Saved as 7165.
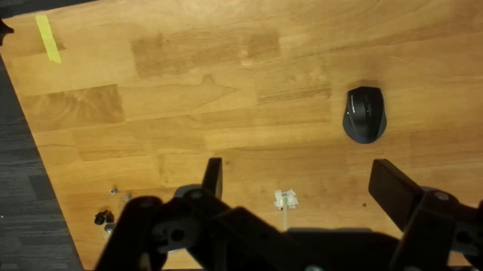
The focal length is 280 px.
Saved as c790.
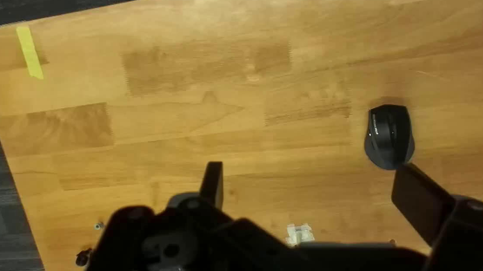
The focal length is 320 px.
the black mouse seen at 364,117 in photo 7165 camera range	463 mm.
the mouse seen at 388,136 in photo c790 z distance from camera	464 mm.
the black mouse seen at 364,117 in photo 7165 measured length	100 mm.
